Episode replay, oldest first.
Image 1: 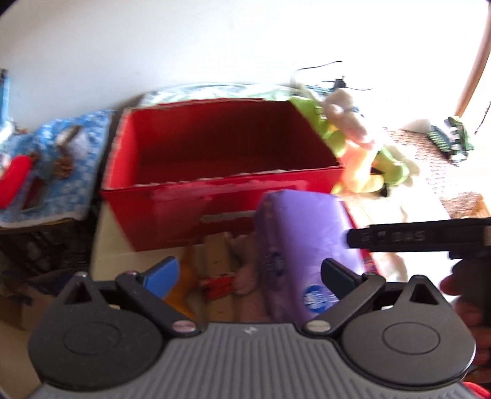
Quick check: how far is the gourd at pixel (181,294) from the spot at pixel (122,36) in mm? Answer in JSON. {"answer_mm": 708}
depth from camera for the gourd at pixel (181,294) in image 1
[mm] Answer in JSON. {"answer_mm": 239}
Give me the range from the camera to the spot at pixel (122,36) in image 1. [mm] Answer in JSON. {"answer_mm": 455}
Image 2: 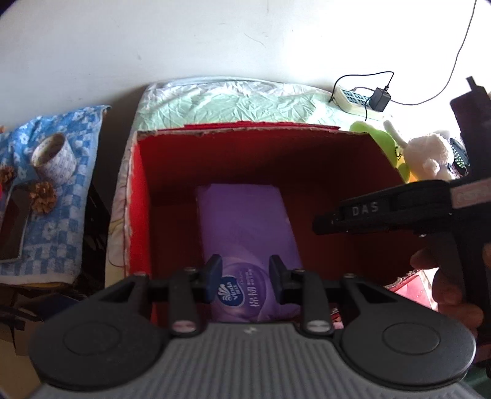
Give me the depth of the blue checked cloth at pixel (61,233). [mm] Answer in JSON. {"answer_mm": 247}
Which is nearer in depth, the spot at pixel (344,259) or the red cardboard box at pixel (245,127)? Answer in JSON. {"answer": "red cardboard box at pixel (245,127)"}
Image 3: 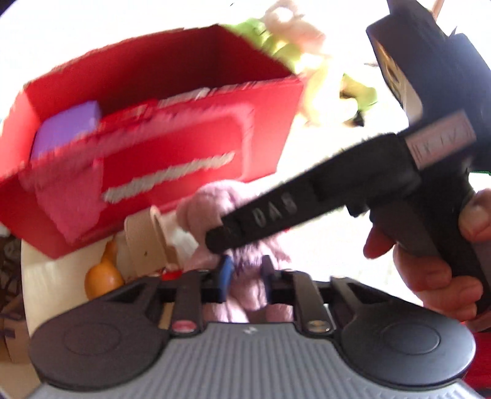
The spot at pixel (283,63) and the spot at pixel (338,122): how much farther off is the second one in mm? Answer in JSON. {"answer_mm": 170}
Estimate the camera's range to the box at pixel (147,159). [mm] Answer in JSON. {"answer_mm": 154}
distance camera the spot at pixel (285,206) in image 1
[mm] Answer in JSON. {"answer_mm": 229}
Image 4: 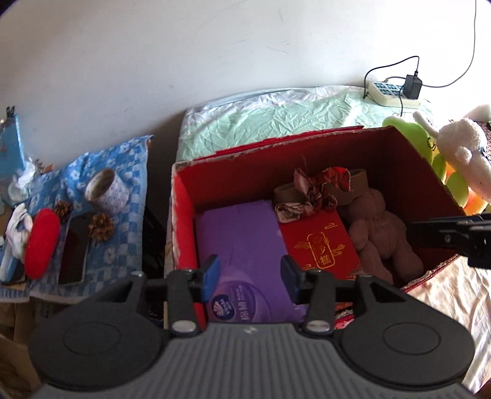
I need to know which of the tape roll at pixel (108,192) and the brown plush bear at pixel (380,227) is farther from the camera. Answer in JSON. {"answer": "tape roll"}
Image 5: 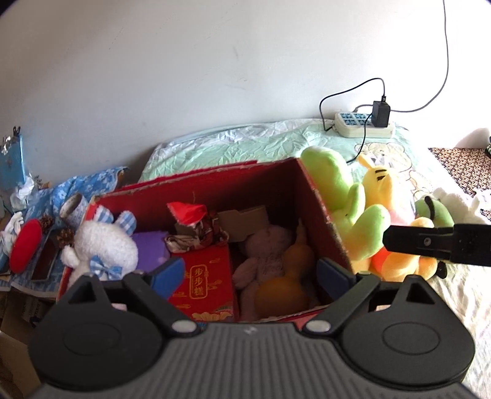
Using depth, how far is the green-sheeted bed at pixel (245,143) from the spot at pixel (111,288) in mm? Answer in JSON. {"answer_mm": 519}
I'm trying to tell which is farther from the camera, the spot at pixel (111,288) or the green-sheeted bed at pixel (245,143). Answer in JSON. {"answer": "green-sheeted bed at pixel (245,143)"}
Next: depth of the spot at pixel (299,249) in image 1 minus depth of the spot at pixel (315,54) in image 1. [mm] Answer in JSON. {"answer_mm": -441}
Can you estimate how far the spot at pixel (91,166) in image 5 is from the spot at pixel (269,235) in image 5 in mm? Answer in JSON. {"answer_mm": 709}
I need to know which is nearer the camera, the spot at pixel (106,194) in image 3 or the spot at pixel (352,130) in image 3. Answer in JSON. {"answer": "spot at pixel (106,194) in image 3"}
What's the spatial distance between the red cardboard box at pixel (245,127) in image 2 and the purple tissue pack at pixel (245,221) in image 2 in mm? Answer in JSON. {"answer_mm": 94}
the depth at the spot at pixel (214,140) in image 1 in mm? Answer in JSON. {"answer_mm": 406}
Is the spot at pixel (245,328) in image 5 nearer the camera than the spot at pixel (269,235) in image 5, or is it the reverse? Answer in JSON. {"answer": "spot at pixel (245,328) in image 5"}
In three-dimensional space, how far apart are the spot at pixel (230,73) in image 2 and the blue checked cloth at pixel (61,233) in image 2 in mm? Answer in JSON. {"answer_mm": 522}
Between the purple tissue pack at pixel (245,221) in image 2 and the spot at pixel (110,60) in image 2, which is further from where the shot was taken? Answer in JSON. {"answer": "spot at pixel (110,60) in image 2"}
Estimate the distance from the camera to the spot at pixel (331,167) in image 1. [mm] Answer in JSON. {"answer_mm": 272}
